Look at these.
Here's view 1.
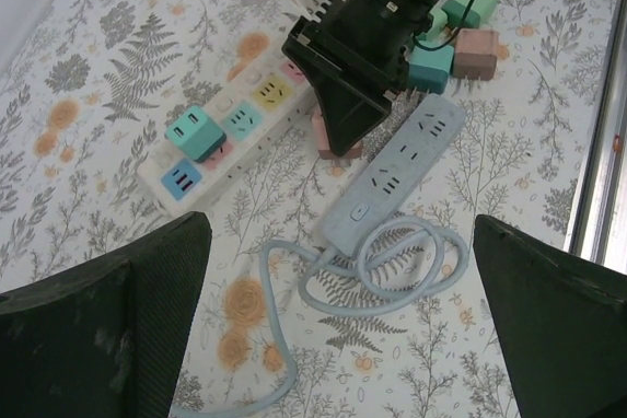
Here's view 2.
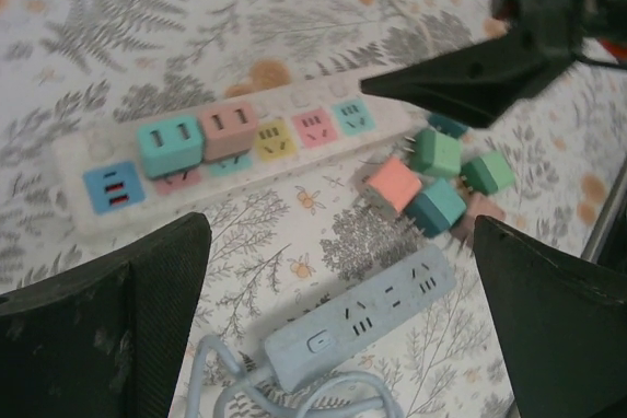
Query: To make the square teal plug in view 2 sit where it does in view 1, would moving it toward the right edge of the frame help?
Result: no
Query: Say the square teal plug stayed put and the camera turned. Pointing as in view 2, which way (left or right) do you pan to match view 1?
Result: right
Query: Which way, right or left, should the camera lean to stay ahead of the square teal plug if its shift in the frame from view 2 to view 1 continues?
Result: left
